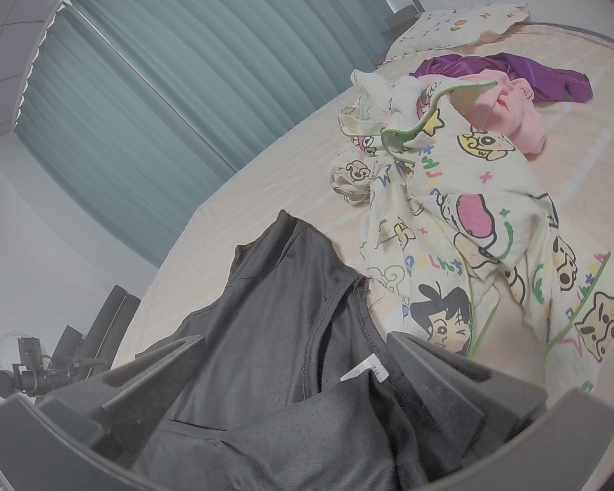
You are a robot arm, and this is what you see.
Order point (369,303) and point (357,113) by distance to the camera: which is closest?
point (369,303)
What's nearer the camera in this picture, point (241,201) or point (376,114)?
point (376,114)
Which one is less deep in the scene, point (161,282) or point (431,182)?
point (431,182)
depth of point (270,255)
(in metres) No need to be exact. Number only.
0.28
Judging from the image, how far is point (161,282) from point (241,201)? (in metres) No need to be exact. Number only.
0.45
